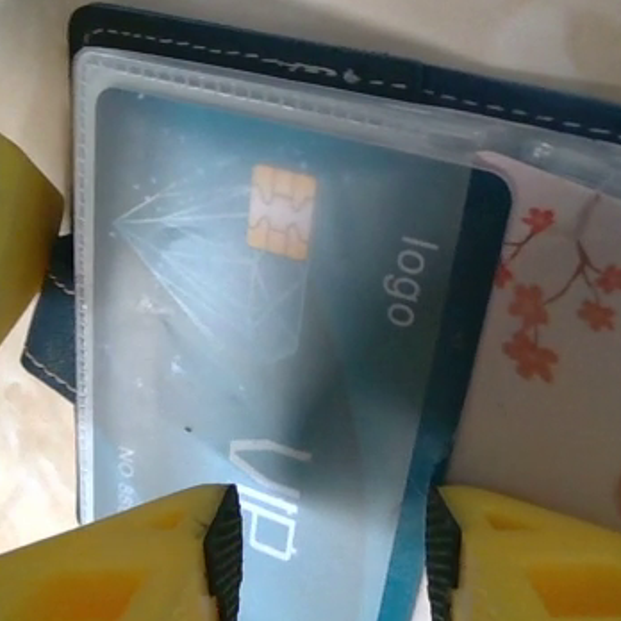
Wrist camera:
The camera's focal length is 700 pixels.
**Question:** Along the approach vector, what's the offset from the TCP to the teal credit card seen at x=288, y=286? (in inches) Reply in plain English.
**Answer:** The teal credit card seen at x=288, y=286: 0.5 inches.

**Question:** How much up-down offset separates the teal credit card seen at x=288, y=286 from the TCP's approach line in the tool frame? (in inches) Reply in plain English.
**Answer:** Nudge it 1.1 inches up.

